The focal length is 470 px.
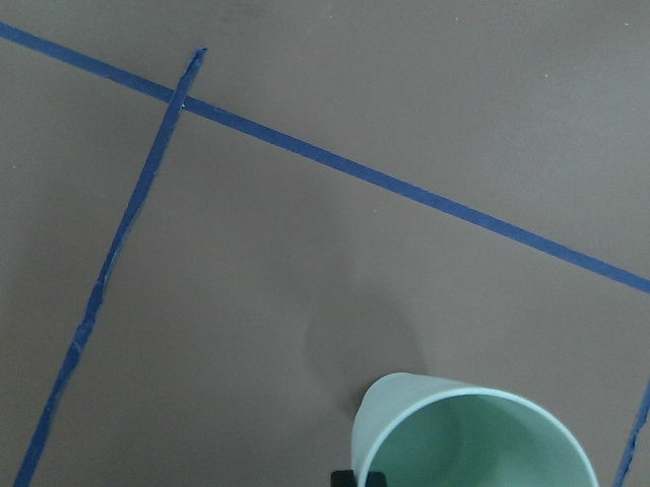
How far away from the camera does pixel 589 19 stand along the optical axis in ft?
1.153

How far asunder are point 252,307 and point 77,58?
8.20 inches

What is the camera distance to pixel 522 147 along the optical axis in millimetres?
345

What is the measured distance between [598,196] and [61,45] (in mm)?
397

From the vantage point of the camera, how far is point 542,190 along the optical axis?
0.346m

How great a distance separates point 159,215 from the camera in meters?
0.323

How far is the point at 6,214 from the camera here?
31.5cm

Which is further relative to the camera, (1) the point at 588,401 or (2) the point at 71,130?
(1) the point at 588,401

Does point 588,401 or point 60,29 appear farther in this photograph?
point 588,401

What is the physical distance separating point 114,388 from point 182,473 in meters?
0.074

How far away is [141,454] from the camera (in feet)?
1.045

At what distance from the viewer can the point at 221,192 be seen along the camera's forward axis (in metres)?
0.326

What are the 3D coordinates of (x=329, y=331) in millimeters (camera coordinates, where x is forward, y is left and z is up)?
(331, -3, -60)

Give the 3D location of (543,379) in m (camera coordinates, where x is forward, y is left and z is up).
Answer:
(0.343, -0.160, -0.098)

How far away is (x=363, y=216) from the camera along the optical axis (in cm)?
33.4

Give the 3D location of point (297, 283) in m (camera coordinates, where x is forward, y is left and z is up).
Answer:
(0.330, 0.020, -0.027)

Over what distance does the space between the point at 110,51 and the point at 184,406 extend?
9.78 inches

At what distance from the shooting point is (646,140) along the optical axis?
0.353 metres

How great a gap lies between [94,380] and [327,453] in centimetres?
16.6

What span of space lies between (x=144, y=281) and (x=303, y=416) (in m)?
0.144

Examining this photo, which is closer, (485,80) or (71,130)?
(71,130)
